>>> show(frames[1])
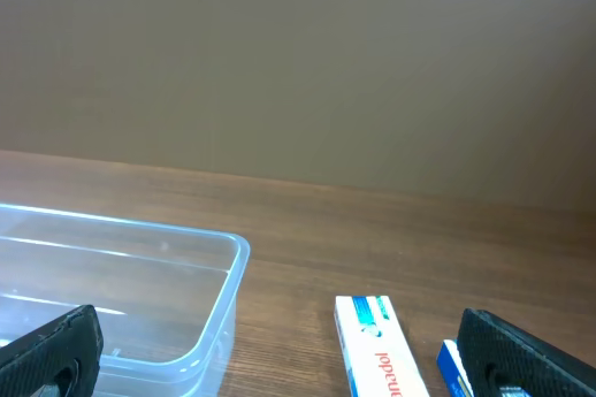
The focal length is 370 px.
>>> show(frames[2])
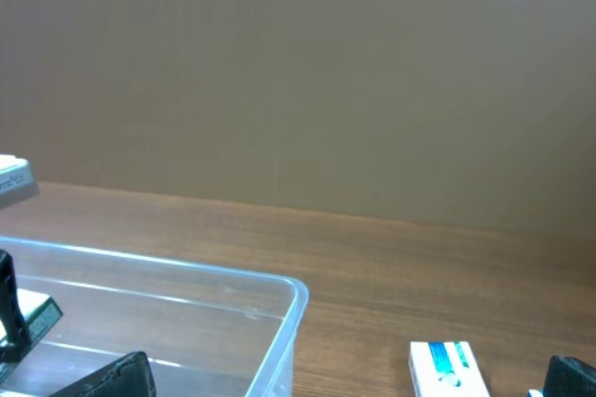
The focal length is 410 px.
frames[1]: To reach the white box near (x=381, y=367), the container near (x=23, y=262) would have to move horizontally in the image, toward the right.
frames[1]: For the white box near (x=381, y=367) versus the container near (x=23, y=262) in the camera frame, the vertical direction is down.
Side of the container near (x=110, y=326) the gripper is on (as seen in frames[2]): right
